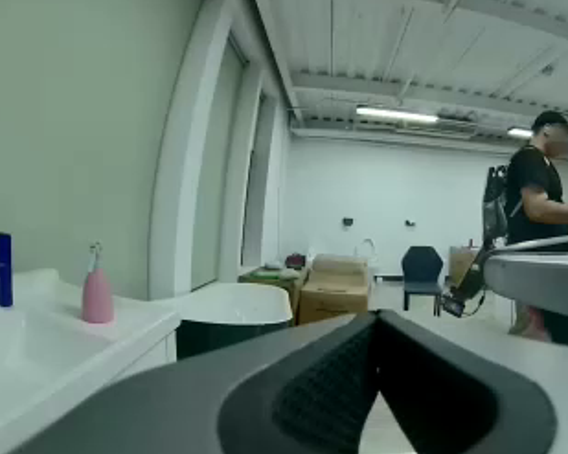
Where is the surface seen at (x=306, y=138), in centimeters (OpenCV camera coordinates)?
(32.5, -144.8, 446.6)

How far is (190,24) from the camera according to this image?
5.168 ft

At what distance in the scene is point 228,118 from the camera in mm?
2457

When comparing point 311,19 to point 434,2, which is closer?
point 434,2

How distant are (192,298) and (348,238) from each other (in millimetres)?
3062

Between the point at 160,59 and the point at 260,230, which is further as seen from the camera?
the point at 260,230

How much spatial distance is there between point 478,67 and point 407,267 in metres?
2.439

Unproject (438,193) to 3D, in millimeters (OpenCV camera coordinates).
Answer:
(2489, -480, 4031)

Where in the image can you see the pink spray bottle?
(98, 293)

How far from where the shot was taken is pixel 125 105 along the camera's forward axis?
1271 mm

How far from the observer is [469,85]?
8.518ft

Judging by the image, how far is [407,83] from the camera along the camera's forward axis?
8.653ft

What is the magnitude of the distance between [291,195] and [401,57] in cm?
270.5

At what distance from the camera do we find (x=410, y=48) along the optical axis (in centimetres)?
221.3

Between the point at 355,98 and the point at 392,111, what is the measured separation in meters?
0.598

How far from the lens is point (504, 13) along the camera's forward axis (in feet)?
4.078

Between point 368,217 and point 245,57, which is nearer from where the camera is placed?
point 245,57

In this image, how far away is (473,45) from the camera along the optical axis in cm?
185.3
